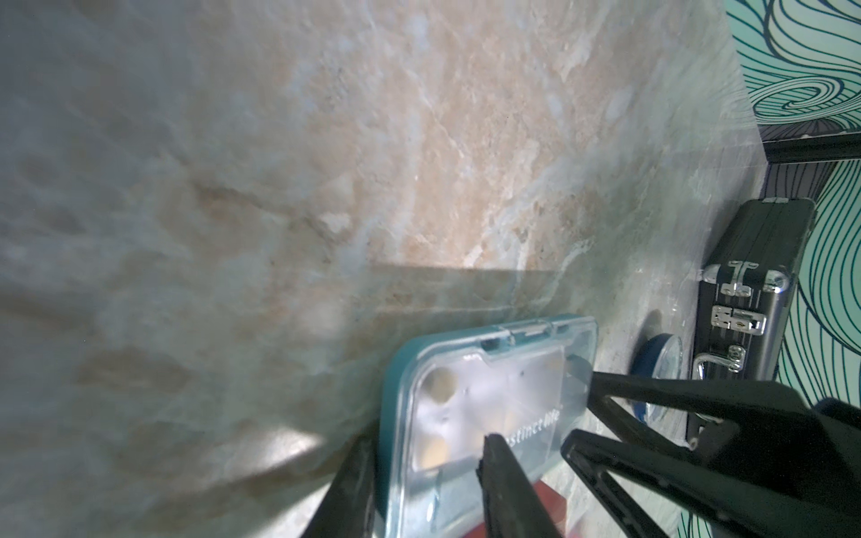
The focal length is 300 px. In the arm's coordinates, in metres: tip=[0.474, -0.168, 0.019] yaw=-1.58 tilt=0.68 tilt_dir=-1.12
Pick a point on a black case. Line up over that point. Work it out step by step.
Black case: pixel (749, 283)
Going straight down, the gripper lands at: (425, 443)
Error right in the image ≈ 0.398 m
Error up in the image ≈ 0.000 m
Image right, in the arm's axes = (cos(yaw), sin(yaw)) = (cos(-1.58), sin(-1.58)) = (-0.009, -1.000)
Image up, in the arm's axes = (-sin(yaw), cos(yaw)) = (1.000, -0.009)
Move = error right · image right + error up · image up = 0.398 · (-0.009, -1.000) + 0.000 · (1.000, -0.009) = (-0.004, -0.398) m
New position = tip + move = (0.474, -0.168) + (-0.004, -0.398) = (0.470, -0.566) m
Length of the move = √((-0.004)² + (-0.398)²) = 0.398 m
Lined up before the move (within 0.02 m)? 0.398 ≥ 0.02, so no
